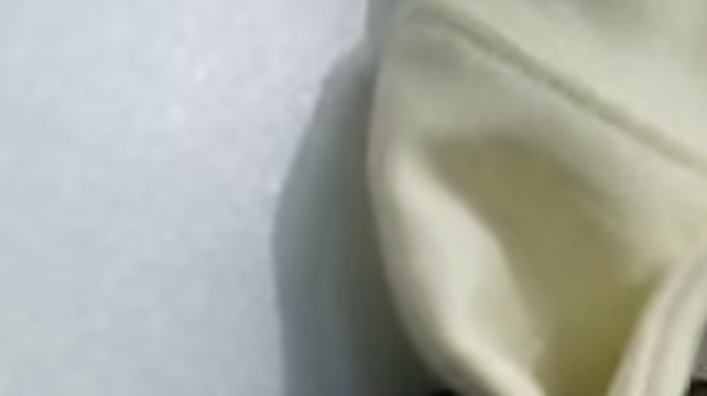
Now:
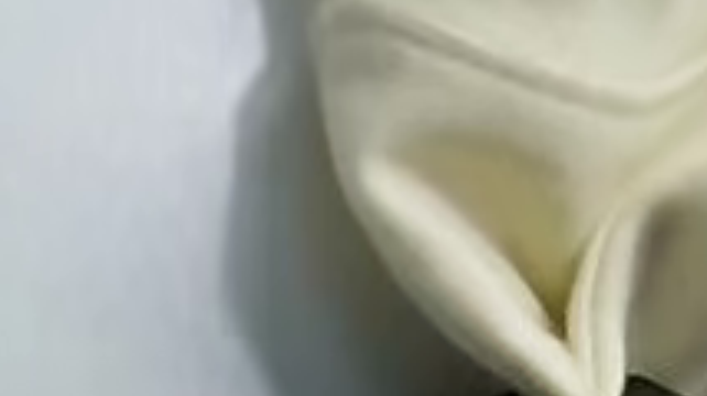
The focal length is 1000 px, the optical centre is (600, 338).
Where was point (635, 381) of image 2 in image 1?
moved
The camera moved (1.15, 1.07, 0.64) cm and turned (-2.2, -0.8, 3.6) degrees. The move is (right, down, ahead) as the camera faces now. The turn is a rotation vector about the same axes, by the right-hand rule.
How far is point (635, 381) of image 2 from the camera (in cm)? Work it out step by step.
In image 1: it moved, so can't triangulate
Depth ≈ 9.4 cm
